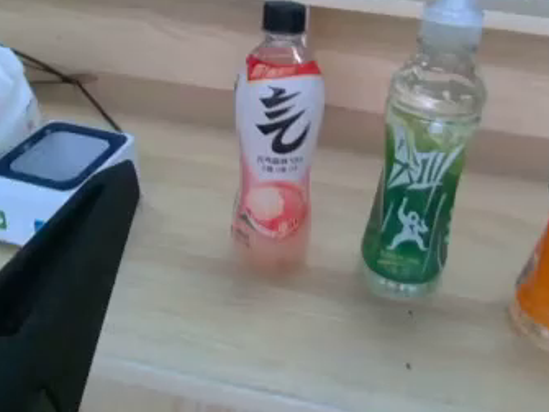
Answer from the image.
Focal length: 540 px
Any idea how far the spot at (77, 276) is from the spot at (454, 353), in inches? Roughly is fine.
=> Measured point to point, the spot at (77, 276) and the spot at (454, 353) are 14 in apart.
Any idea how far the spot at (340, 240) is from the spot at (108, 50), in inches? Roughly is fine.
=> Measured point to point, the spot at (340, 240) and the spot at (108, 50) are 21 in apart.
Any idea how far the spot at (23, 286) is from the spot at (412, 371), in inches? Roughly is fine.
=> Measured point to point, the spot at (23, 286) and the spot at (412, 371) are 13 in apart.
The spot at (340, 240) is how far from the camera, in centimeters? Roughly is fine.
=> From the lens, the spot at (340, 240) is about 50 cm away.
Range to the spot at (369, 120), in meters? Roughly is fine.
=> From where the picture was taken, the spot at (369, 120) is about 0.70 m away.
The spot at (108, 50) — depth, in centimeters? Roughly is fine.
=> In this image, the depth of the spot at (108, 50) is roughly 82 cm.
